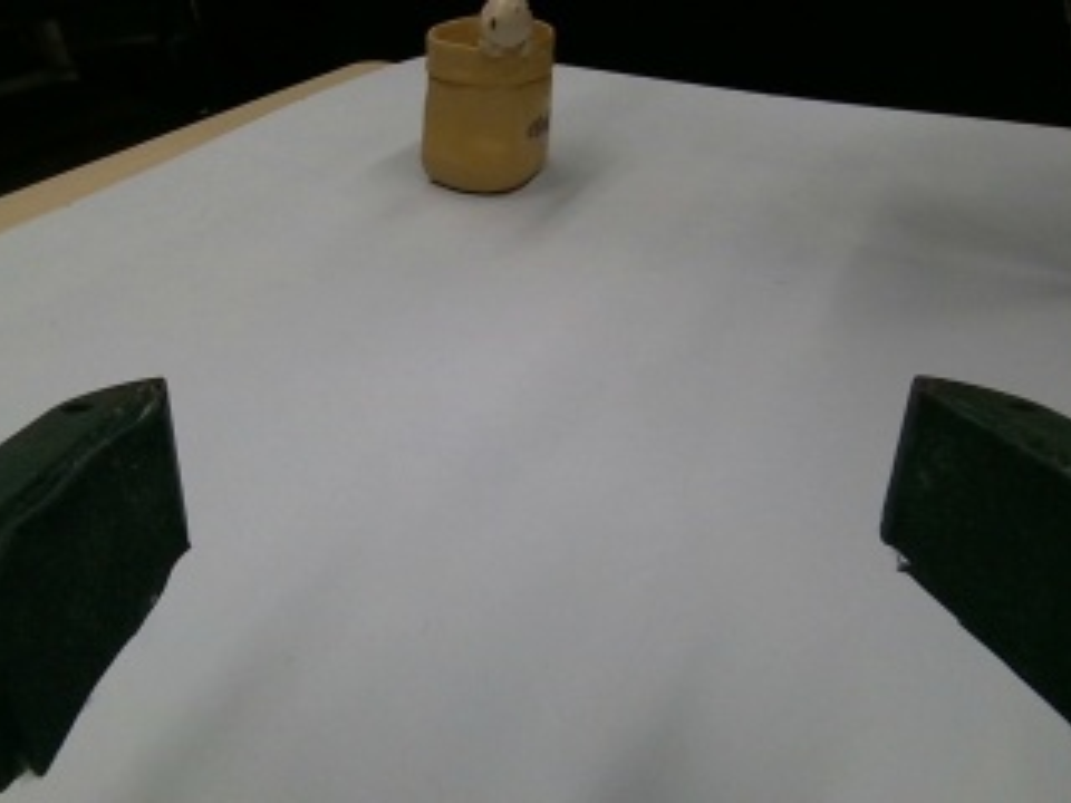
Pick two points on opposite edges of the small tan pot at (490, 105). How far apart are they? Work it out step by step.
Real size: about 7.1 cm
Edges: (484, 192), (490, 55)
Apparent size = sqrt((490 - 484)^2 + (192 - 55)^2) = 137 px
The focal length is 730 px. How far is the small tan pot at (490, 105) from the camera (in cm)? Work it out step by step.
Depth = focal length * real size / apparent size = 730 * 7.1 / 137 = 37.8 cm
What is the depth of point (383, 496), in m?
0.24
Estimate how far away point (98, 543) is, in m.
0.08
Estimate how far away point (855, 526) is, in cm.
22.7
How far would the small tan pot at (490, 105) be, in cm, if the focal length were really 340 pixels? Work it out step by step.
Depth = focal length * real size / apparent size = 340 * 7.1 / 137 = 17.6 cm
